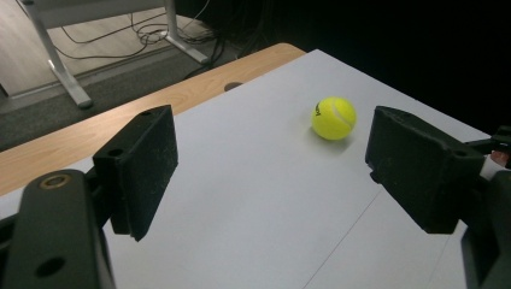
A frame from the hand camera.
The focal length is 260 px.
For my lab report, what is the width of the tennis ball @ column 334, row 113? Use a full sentence.
=> Side to side, the width of the tennis ball @ column 334, row 113 is about 6.4 centimeters.
